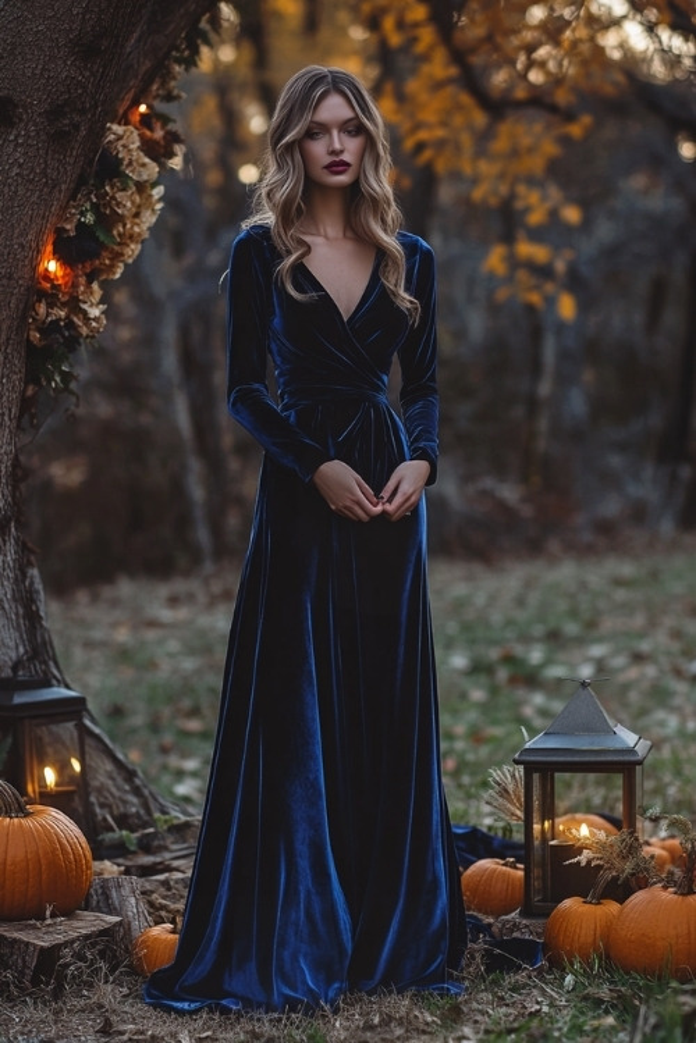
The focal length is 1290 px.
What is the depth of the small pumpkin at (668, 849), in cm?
445.7
